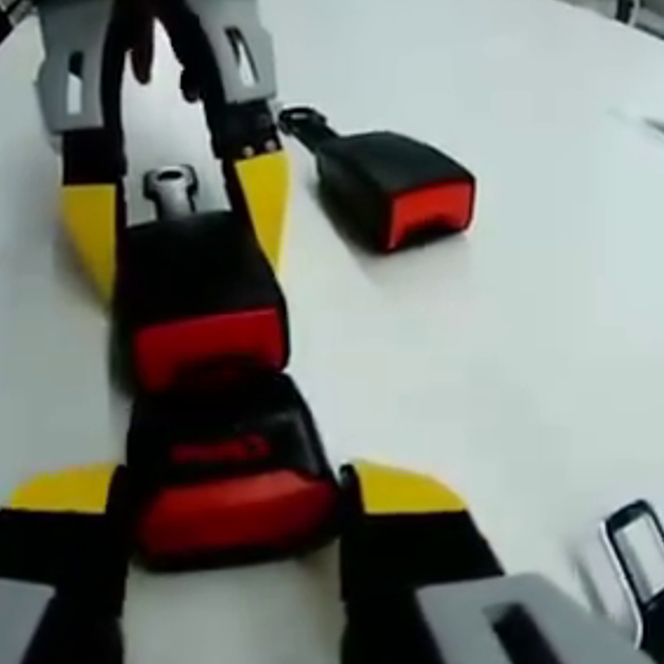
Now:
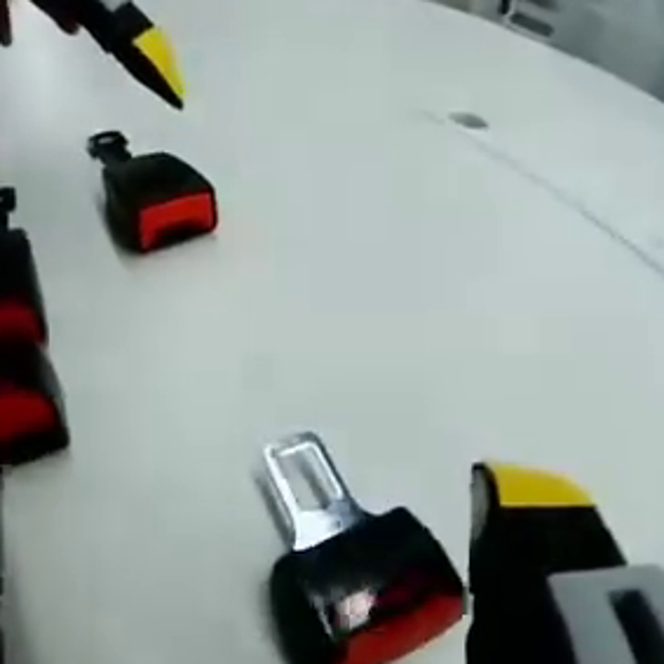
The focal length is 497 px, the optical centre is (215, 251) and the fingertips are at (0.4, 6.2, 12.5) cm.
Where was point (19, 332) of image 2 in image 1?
[257, 352]
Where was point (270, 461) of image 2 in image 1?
[604, 534]
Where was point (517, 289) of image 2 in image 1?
out of view
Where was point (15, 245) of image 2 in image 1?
[226, 233]
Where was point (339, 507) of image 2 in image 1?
out of view
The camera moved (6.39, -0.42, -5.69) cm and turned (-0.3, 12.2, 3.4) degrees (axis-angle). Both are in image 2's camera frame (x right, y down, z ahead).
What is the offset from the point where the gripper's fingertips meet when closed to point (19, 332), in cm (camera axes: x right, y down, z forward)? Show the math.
Match in image 1: (257, 352)
Lens distortion: too large to triangulate
Estimated depth ≈ 19.2 cm
Right of the camera ≈ -8.1 cm
Down from the camera ≈ 3.3 cm
Offset = (right, down, depth) - fingertips = (-8.1, 3.3, 19.2) - (0.4, 6.2, 12.5) = (-8.5, -2.9, 6.7) cm
Between the fingers? no
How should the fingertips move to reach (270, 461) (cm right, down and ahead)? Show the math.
Match in image 1: (604, 534)
Lens distortion: too large to triangulate
Estimated depth ≈ 15.9 cm
Right of the camera ≈ 1.9 cm
Down from the camera ≈ 7.2 cm
Offset = (right, down, depth) - fingertips = (1.9, 7.2, 15.9) - (0.4, 6.2, 12.5) = (1.5, 1.0, 3.4) cm
Between the fingers? no
